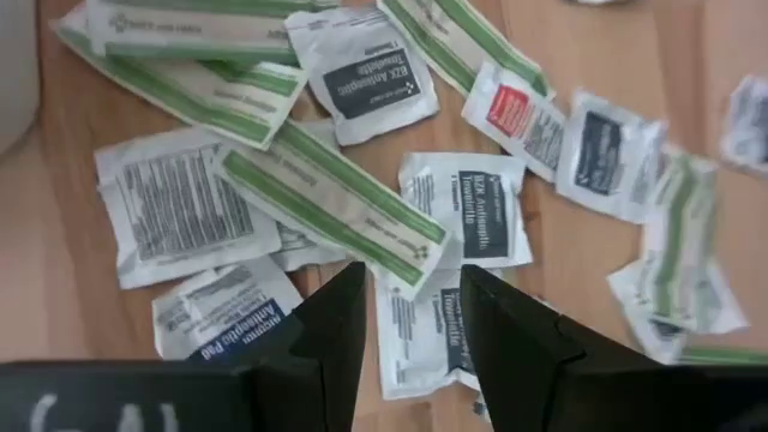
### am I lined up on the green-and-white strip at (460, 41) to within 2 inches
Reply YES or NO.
NO

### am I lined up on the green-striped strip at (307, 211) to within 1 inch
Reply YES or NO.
NO

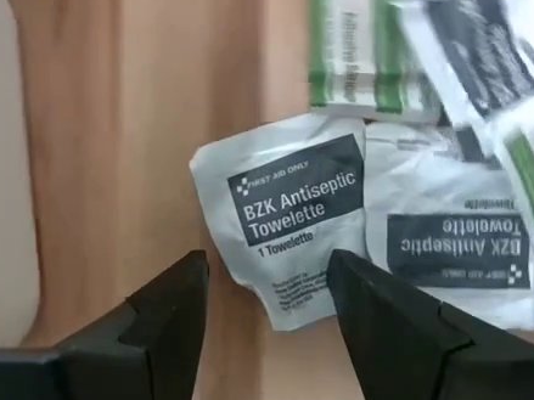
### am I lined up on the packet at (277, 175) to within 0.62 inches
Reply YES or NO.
NO

